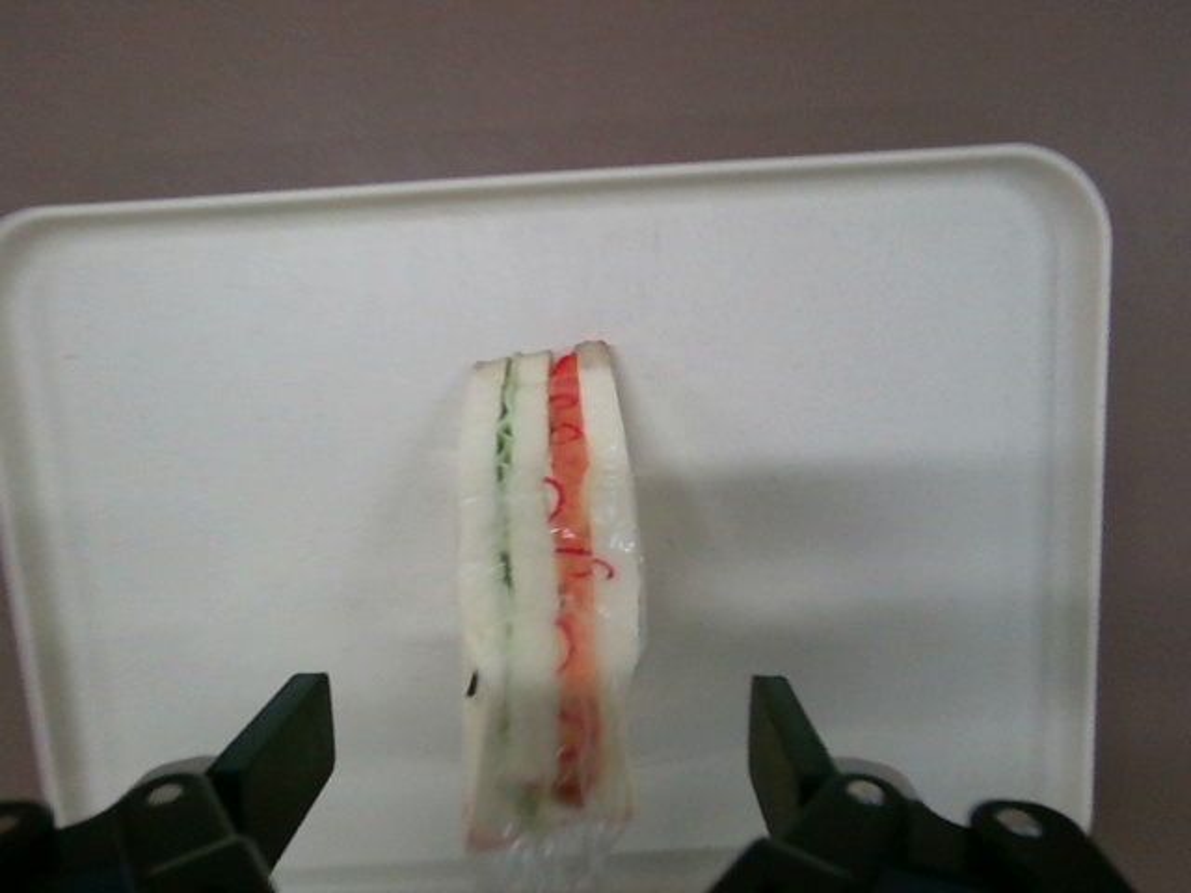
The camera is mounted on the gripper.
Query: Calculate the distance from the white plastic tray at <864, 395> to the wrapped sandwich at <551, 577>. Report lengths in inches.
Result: Approximately 5.2in.
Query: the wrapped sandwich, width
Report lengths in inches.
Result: Approximately 1.8in.
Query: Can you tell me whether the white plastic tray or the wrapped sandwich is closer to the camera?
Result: The wrapped sandwich.
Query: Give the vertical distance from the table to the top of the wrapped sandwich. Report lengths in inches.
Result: Approximately 3.7in.
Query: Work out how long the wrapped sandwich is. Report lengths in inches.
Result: Approximately 5.4in.
